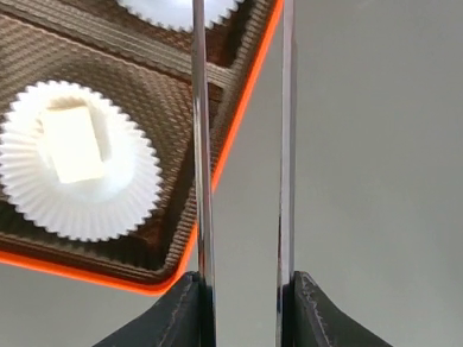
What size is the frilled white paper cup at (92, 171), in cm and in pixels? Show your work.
Real size ≈ 7.7 cm
Opposite edges: (2, 126), (156, 203)
Size in the image = √((156 − 2)² + (203 − 126)²) = 172 px
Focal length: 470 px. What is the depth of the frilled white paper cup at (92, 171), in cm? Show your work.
Distance = focal length × real size / size in the image = 470 × 7.7 / 172 = 21.0 cm
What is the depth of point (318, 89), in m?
0.27
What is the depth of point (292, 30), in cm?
24.9
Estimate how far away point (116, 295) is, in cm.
27.8
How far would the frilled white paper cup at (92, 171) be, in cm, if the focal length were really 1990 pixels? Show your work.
Distance = focal length × real size / size in the image = 1990 × 7.7 / 172 = 89.1 cm
